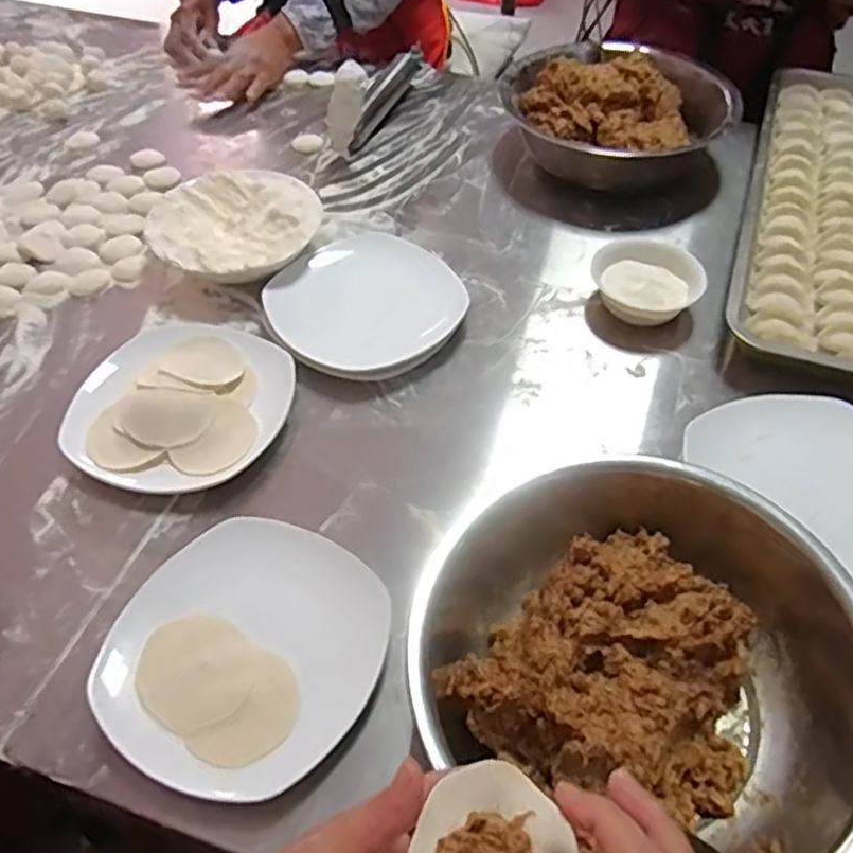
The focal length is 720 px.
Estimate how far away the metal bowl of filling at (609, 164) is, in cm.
88.3
